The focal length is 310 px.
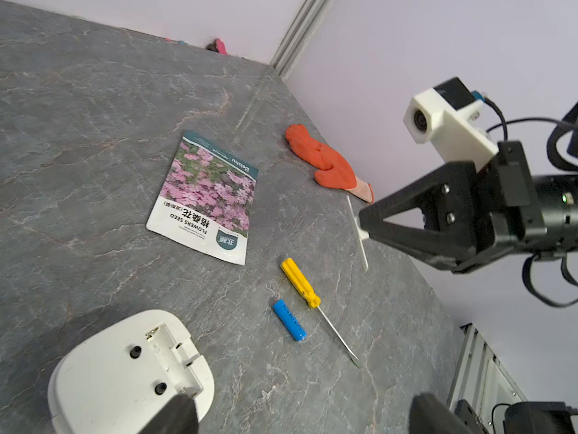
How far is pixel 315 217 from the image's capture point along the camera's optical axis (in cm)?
51.2

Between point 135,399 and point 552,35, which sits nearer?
point 135,399

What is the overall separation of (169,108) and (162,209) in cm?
17.6

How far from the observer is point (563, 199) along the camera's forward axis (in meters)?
0.192

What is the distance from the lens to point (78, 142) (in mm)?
331

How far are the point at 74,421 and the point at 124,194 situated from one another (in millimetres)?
205

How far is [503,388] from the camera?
572 mm

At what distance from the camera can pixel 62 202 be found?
0.940ft

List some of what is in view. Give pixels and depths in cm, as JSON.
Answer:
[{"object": "alarm", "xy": [120, 383], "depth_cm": 20.0}]

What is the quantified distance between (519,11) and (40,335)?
74.5 centimetres

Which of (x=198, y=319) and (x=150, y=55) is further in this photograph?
(x=150, y=55)

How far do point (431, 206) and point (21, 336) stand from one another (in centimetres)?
29.7

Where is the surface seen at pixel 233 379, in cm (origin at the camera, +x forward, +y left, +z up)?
(28.3, 5.1, -14.3)

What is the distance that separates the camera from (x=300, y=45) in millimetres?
759

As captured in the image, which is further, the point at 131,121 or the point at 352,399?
the point at 131,121

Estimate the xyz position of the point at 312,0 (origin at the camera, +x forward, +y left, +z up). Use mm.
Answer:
(713, -54, 449)

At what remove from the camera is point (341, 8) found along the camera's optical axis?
69.6 cm

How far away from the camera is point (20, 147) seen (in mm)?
293
